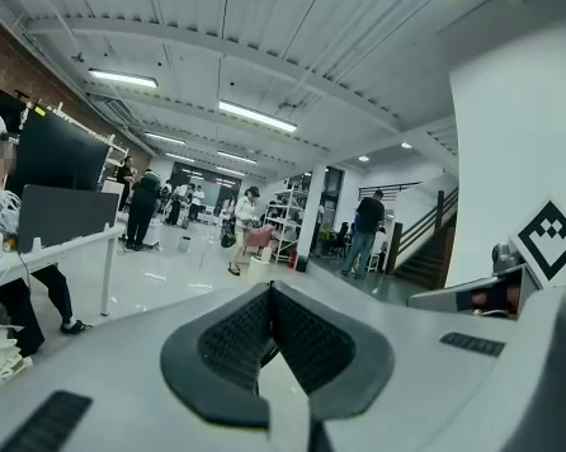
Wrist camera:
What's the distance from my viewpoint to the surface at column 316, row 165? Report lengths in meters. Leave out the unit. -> 4.72
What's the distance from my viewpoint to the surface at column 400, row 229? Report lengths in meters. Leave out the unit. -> 4.55
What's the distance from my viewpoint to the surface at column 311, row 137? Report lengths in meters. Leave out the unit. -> 3.82
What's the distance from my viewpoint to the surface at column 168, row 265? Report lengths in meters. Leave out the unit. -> 2.68
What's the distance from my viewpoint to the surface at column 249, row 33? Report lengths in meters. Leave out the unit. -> 1.37
